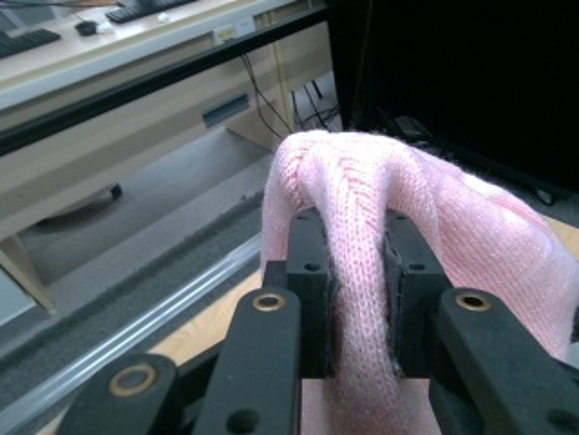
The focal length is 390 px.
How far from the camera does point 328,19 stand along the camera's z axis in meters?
1.32

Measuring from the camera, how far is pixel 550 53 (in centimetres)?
112.0

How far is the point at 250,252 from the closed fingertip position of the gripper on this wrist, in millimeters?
1366

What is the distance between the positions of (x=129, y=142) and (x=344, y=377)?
4.654 feet

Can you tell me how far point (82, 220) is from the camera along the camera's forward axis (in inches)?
70.01

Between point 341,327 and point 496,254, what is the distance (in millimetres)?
85

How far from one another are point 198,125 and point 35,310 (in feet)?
2.80

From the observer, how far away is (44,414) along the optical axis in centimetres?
113.4

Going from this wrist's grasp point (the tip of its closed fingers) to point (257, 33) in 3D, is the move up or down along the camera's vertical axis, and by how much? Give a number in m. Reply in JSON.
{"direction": "up", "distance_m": 0.534}

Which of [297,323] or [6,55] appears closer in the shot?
[297,323]

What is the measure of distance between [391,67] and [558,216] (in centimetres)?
86.5

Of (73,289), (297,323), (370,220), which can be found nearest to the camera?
(297,323)

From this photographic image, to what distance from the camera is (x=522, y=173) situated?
1.43 m

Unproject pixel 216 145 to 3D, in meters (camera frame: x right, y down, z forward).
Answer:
(-0.382, -0.375, 2.084)

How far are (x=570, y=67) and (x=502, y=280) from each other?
1.29 metres

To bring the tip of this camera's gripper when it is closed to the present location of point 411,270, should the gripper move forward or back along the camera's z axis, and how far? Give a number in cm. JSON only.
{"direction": "back", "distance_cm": 3.6}

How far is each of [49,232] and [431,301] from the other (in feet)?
6.49

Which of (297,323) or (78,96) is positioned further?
(78,96)

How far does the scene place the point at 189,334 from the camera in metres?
0.54

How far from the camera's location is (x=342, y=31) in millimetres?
1472

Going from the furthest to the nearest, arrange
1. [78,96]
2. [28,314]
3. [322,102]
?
1. [322,102]
2. [28,314]
3. [78,96]

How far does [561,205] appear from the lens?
55.48 inches

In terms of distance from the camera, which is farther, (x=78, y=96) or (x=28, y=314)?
(x=28, y=314)

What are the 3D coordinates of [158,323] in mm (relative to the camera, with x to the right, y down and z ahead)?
(-426, 345, 1298)

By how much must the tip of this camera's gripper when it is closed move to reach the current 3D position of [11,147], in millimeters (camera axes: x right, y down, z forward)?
(-595, -153, 732)

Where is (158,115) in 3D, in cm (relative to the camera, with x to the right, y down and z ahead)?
(-45.2, -35.4, 138.1)

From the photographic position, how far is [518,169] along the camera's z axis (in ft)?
4.71
